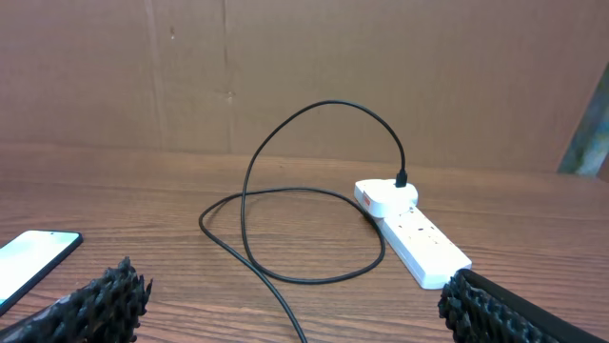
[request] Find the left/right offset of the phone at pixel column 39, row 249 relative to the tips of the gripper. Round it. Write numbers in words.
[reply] Left by twelve inches
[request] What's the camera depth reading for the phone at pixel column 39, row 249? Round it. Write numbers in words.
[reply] Fourteen inches
